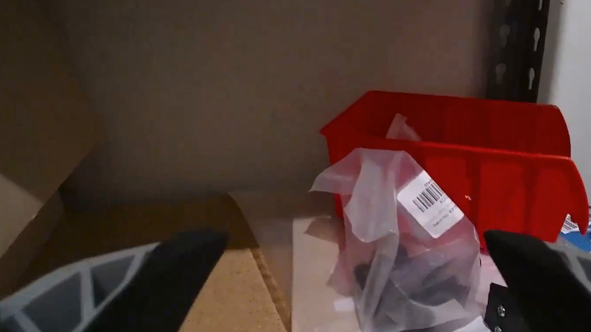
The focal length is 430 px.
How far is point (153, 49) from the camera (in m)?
0.371
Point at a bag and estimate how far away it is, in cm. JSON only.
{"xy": [412, 249], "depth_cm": 20.5}
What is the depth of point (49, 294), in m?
0.068
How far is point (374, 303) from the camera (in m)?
0.201
